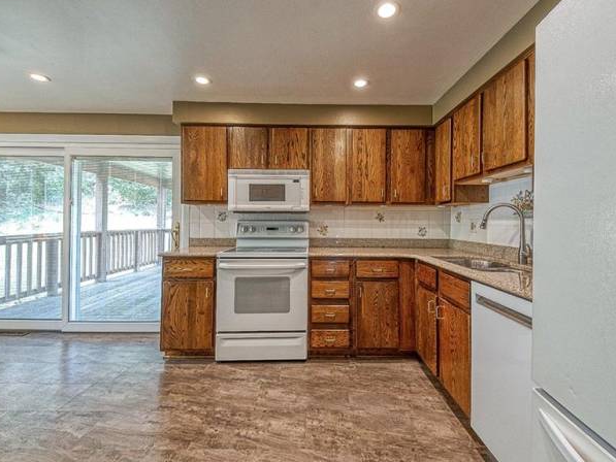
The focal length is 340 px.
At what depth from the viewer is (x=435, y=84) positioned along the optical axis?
8.94ft

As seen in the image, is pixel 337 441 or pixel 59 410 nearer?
pixel 337 441

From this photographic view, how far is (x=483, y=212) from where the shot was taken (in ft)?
9.28

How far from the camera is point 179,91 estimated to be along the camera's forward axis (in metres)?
2.99

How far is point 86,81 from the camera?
9.34 feet

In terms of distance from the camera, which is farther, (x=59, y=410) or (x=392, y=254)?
(x=392, y=254)

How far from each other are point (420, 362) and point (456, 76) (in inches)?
91.2

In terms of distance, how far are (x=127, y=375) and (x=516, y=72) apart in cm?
333

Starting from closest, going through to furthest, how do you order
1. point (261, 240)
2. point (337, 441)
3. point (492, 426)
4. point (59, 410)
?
point (492, 426) < point (337, 441) < point (59, 410) < point (261, 240)

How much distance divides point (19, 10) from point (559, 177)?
8.77 ft

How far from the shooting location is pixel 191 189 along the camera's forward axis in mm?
3268

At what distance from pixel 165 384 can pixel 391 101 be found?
9.85ft

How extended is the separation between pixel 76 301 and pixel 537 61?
4.35 metres

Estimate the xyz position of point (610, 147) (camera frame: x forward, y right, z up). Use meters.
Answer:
(0.63, 0.58, 0.16)

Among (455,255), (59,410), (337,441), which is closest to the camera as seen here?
(337,441)

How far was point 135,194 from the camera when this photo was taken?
12.1ft

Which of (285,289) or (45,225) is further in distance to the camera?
(45,225)

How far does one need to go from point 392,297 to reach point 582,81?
2.35m

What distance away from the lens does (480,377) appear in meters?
1.66

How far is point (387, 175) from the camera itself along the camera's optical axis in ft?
10.7

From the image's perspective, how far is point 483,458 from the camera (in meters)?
1.71

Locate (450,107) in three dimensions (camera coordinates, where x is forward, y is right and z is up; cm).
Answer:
(279, 120, 103)

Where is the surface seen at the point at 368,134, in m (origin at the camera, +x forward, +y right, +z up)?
(3.24, 0.59, 0.93)
